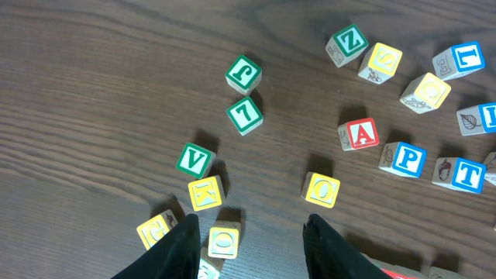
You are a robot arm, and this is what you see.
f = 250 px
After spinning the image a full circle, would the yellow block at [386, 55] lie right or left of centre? right
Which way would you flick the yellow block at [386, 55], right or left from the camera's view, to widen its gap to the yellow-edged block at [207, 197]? right
